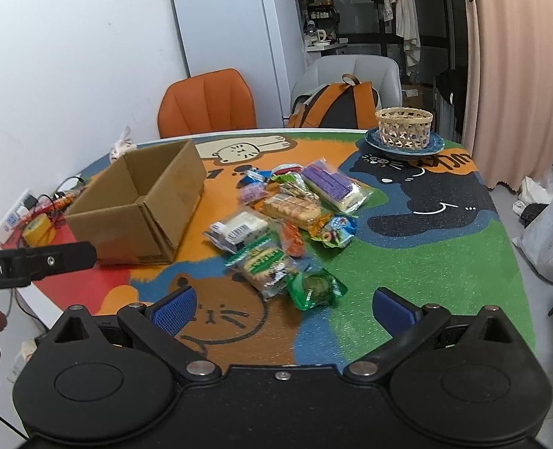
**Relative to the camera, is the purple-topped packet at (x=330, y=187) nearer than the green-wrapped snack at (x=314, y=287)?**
no

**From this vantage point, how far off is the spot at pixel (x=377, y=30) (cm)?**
around 249.4 cm

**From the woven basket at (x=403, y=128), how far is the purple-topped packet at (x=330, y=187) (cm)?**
around 19.3 cm

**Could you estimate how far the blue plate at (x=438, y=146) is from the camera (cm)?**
around 44.4 cm

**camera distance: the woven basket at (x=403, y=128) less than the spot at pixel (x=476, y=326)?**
no

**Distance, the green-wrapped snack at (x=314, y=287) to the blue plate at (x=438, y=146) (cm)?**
around 39.4 cm

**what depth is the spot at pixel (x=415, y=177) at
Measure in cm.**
around 42.4 cm

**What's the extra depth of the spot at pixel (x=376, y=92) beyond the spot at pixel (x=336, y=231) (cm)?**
around 52.2 cm

